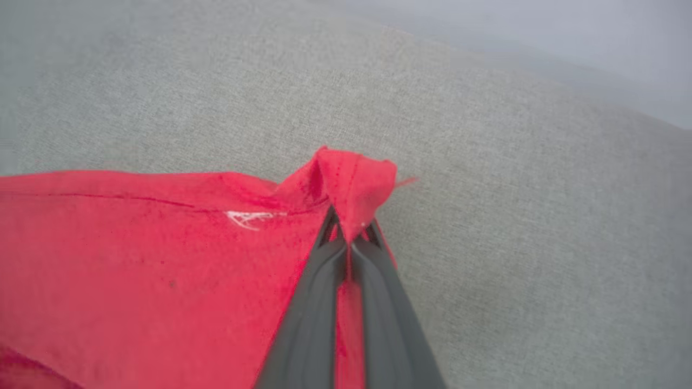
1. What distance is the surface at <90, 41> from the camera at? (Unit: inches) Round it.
The surface at <90, 41> sits about 10in away.
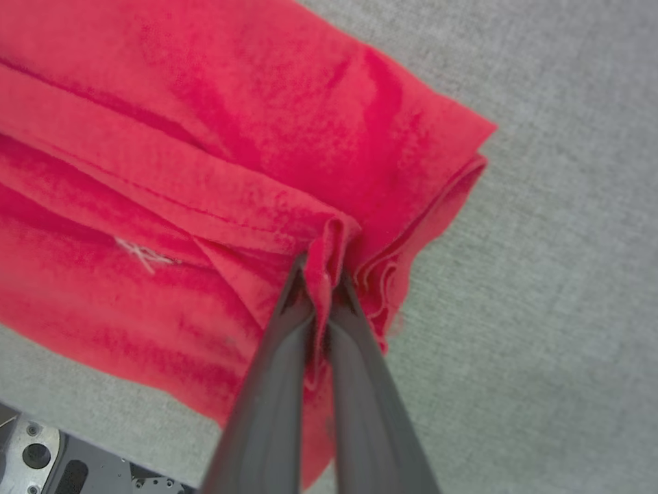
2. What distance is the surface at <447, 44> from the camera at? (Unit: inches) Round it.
The surface at <447, 44> sits about 4in away.
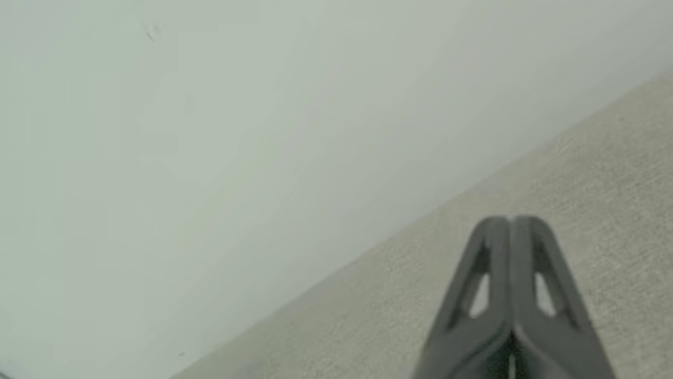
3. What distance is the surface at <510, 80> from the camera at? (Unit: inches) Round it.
The surface at <510, 80> sits about 24in away.
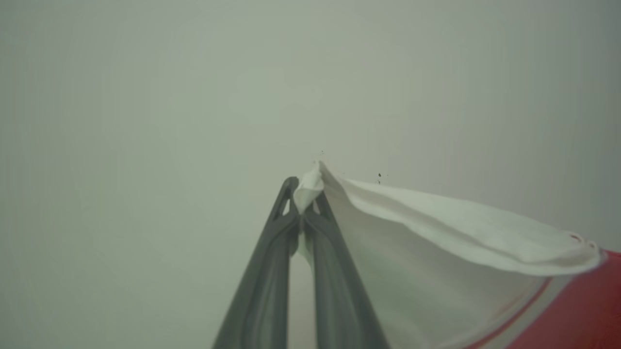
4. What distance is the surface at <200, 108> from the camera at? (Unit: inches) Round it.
The surface at <200, 108> sits about 12in away.
